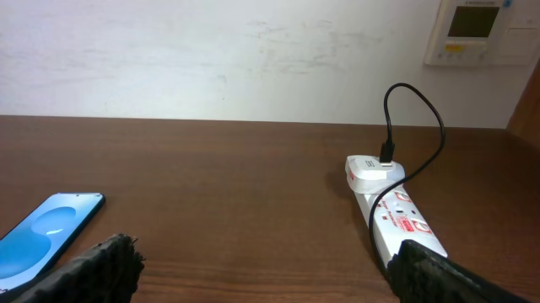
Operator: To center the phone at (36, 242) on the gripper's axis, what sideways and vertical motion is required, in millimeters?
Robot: 254 left and 144 down
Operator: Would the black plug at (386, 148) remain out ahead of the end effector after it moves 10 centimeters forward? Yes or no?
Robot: Yes
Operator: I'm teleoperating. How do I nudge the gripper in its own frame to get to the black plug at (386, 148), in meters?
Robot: 0.155 right, 0.076 down and 0.258 forward
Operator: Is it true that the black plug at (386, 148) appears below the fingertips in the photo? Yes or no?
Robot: No
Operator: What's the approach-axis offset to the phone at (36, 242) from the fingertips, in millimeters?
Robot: 154
